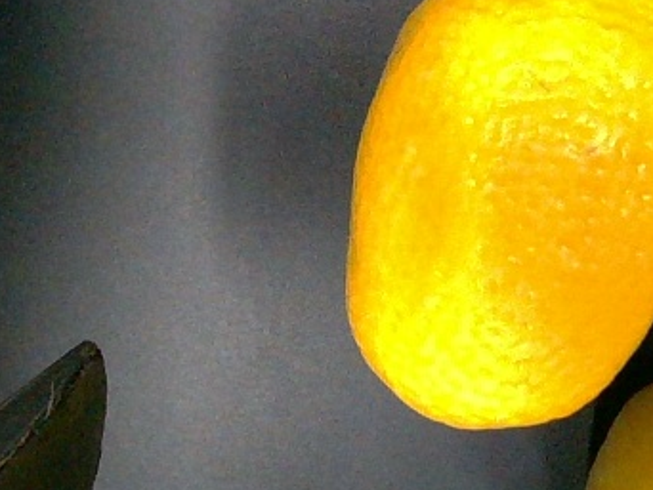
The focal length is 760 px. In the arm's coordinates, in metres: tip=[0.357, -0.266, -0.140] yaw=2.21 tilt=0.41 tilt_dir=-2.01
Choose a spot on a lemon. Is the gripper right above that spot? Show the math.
Lemon: pixel (529, 178)
Where the gripper would land: (423, 350)
Offset right in the image ~ 0.013 m
Offset up in the image ~ 0.026 m
Image right, in the arm's axes = (cos(yaw), sin(yaw)) = (cos(2.21), sin(2.21)) = (-0.597, 0.803)
Image up, in the arm's axes = (-sin(yaw), cos(yaw)) = (-0.803, -0.597)
Move = offset right * image right + offset up * image up = 0.013 * (-0.597, 0.803) + 0.026 * (-0.803, -0.597) = (-0.029, -0.005) m
Target = tip + move = (0.357, -0.266) + (-0.029, -0.005) = (0.328, -0.271) m
Length of the move = sqrt((-0.029)**2 + (-0.005)**2) = 0.029 m
Lined up (within 0.02 m)? 0.029 >= 0.02, so no
